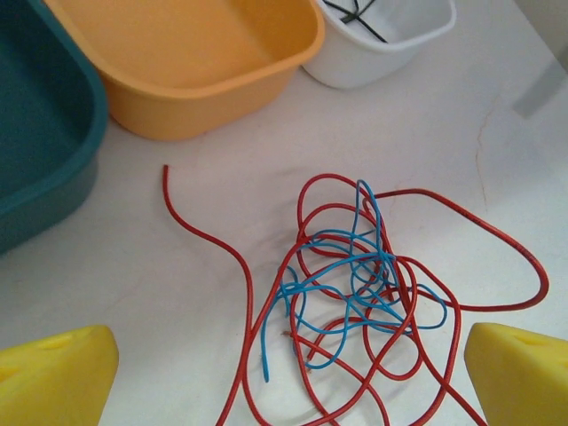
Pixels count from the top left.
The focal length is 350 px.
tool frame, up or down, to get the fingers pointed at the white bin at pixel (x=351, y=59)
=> Up
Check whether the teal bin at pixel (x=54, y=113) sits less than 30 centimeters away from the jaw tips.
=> Yes
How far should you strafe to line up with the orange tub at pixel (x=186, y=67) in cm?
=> 7.8 centimeters left
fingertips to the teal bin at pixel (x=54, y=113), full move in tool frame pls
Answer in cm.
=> 14.4 centimeters left, 3.5 centimeters up, 14.7 centimeters forward
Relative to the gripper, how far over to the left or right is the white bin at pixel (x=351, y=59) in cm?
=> 5.0 centimeters right
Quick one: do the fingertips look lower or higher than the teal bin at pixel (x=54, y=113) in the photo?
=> Lower
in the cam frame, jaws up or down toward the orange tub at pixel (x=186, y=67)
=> Up
